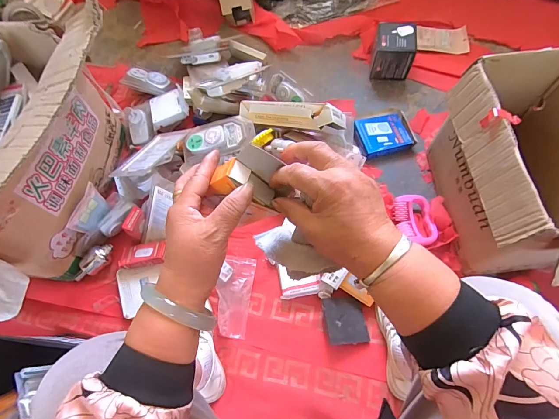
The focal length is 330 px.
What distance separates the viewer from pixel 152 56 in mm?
1140

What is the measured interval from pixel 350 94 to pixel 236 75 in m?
0.384

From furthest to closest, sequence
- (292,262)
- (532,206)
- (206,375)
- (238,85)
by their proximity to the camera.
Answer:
(238,85)
(206,375)
(532,206)
(292,262)

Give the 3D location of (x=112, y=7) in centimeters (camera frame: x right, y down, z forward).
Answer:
(-63.3, -76.6, 123.1)

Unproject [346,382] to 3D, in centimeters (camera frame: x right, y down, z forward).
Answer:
(14.5, 37.8, 72.4)

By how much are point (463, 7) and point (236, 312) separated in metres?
1.313

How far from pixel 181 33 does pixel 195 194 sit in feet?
3.541

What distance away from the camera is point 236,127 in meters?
0.861

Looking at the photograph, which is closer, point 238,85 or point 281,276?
point 281,276

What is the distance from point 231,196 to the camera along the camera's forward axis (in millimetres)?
292

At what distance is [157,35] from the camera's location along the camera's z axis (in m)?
1.167

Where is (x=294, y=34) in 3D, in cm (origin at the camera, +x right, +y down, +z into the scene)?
(4.7, -57.2, 108.8)

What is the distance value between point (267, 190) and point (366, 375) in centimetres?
59.1

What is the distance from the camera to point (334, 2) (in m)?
1.181

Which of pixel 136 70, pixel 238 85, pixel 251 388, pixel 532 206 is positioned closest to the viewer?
pixel 532 206

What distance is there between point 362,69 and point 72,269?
1041 millimetres

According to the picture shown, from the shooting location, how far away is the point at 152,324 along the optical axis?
268 millimetres

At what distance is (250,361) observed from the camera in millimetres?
739

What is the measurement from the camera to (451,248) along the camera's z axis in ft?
2.700

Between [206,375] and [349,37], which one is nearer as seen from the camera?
[206,375]

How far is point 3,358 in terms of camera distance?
0.611 m

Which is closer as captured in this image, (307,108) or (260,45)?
(307,108)

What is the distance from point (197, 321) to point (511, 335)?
9.65 inches
